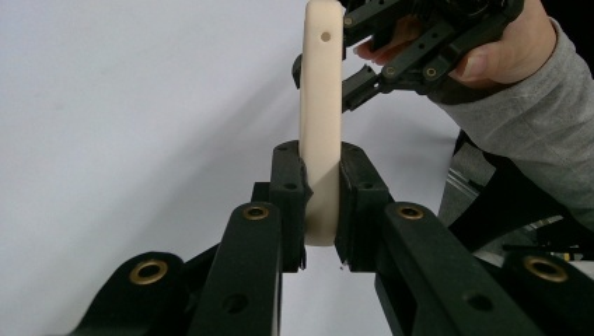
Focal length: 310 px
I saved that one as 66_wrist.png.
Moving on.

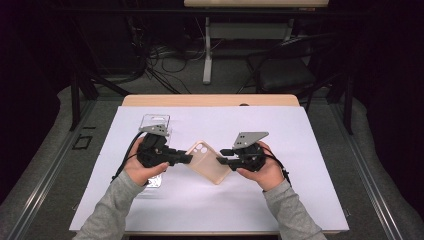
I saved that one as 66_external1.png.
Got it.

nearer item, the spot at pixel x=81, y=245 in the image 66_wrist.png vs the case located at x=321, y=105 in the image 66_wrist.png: The case located at x=321, y=105 in the image 66_wrist.png.
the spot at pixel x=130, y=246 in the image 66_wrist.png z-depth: 22.3 cm.
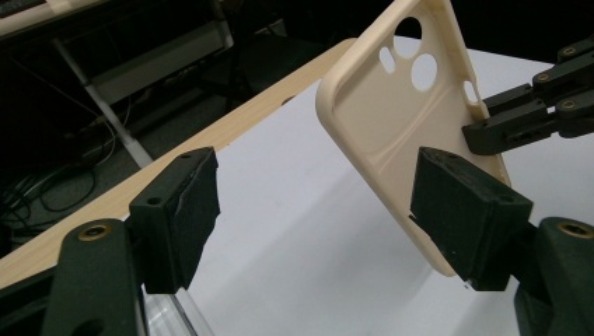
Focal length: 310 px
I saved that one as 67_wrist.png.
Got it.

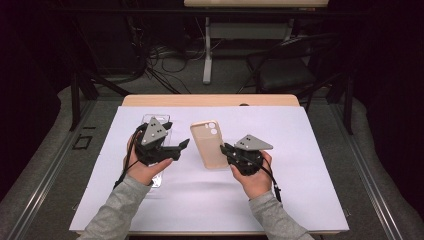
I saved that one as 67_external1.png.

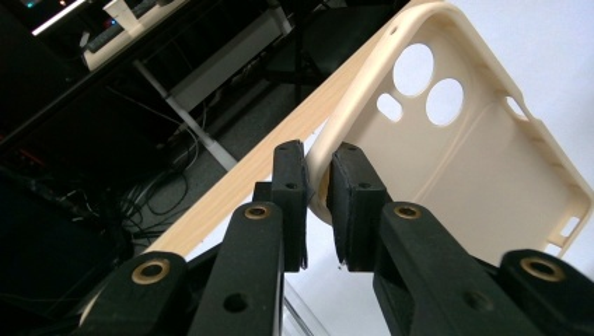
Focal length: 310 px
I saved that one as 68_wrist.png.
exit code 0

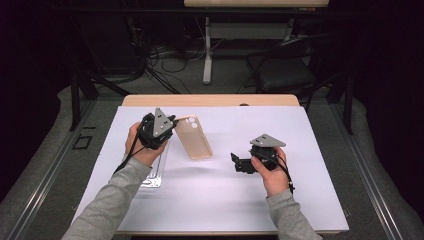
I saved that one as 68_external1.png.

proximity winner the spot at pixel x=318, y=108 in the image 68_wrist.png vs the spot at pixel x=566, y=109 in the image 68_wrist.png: The spot at pixel x=566, y=109 in the image 68_wrist.png.
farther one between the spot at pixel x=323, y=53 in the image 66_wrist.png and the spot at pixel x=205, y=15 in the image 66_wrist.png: The spot at pixel x=205, y=15 in the image 66_wrist.png.
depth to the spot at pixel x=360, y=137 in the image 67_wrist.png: 14.2 cm.
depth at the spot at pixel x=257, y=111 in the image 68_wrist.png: 175.4 cm.
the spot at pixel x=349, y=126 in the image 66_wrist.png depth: 36.6 cm.
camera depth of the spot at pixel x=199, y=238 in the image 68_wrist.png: 40.7 cm.
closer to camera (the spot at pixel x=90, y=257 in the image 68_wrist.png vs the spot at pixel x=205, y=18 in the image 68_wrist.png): The spot at pixel x=90, y=257 in the image 68_wrist.png.
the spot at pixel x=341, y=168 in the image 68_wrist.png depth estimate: 9.1 cm.
